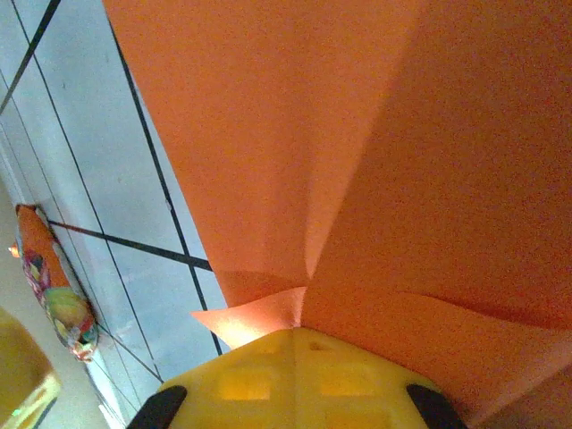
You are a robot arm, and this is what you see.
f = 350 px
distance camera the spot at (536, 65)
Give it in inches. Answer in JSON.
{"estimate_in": 1.5}
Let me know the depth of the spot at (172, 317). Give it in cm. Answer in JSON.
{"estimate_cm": 16.4}
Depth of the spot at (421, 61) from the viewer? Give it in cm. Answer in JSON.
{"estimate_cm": 4.8}
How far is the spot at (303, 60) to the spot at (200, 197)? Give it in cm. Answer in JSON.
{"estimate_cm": 5.5}
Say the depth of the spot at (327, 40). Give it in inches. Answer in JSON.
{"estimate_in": 2.2}
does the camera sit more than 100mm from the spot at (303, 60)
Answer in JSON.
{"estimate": false}
